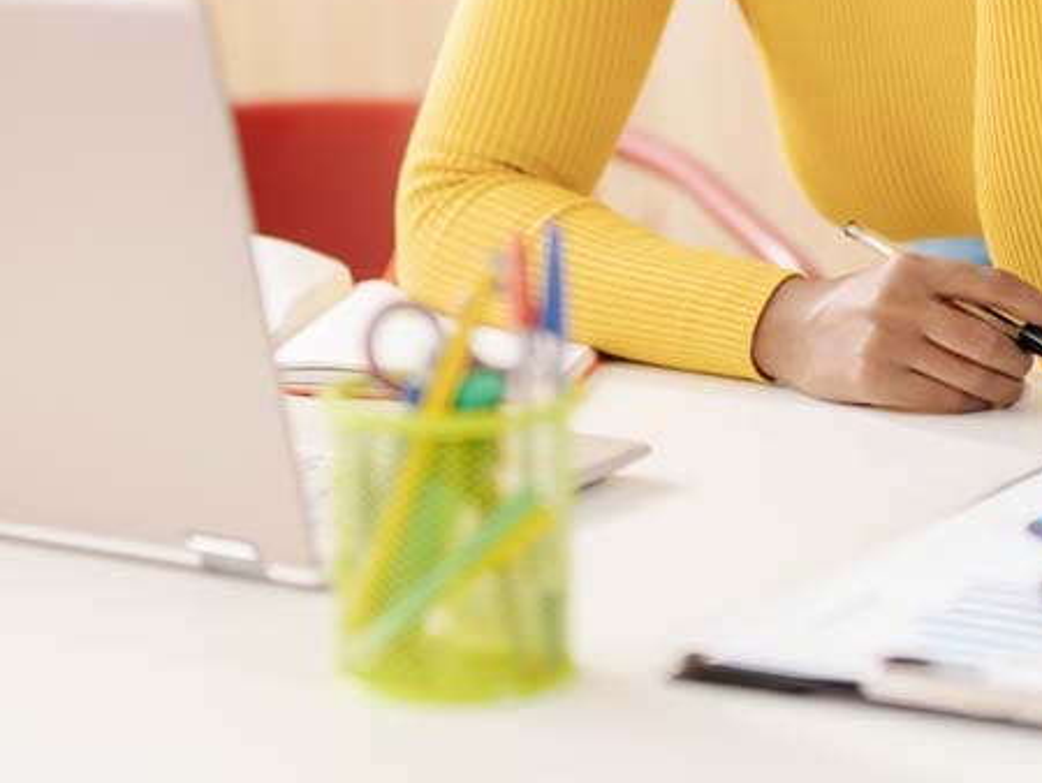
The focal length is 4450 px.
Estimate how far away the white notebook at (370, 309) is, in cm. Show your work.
Opposite edges: (275, 363), (596, 356)
True span across the line of sight ≈ 15.1 cm
Apparent span = sqrt((596 - 275)^2 + (363 - 356)^2) = 321 px
Depth = focal length * true span / apparent span = 4450 * 15.1 / 321 = 209.3 cm
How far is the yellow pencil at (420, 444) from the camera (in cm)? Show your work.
Opposite edges: (481, 284), (354, 631)
True span across the line of sight ≈ 13.1 cm
Apparent span = sqrt((481 - 354)^2 + (631 - 284)^2) = 370 px
Depth = focal length * true span / apparent span = 4450 * 13.1 / 370 = 157.6 cm
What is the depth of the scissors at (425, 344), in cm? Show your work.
Opposite edges: (369, 324), (501, 404)
True span across the line of sight ≈ 6.8 cm
Apparent span = sqrt((501 - 369)^2 + (404 - 324)^2) = 154 px
Depth = focal length * true span / apparent span = 4450 * 6.8 / 154 = 196.5 cm
